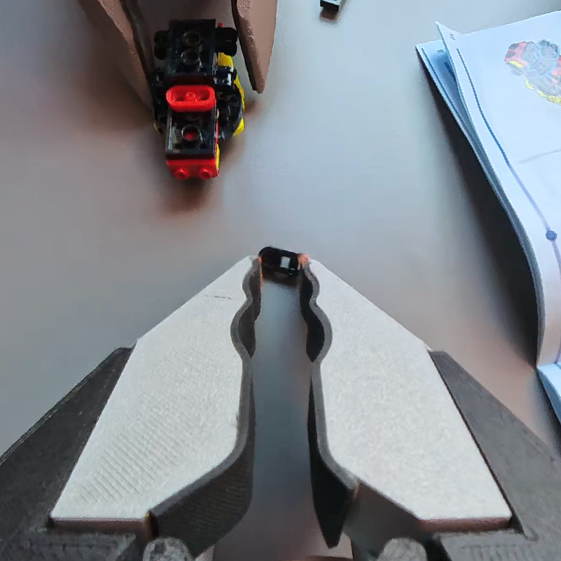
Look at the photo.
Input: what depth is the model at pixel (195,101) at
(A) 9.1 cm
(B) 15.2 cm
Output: B
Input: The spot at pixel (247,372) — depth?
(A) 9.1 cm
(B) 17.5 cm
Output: A
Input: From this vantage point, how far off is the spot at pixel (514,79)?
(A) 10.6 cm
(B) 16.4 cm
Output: B
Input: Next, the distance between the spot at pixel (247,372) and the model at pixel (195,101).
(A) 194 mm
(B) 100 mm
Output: B
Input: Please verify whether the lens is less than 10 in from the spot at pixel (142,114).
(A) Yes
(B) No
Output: A
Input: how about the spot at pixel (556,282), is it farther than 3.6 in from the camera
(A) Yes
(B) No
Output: A
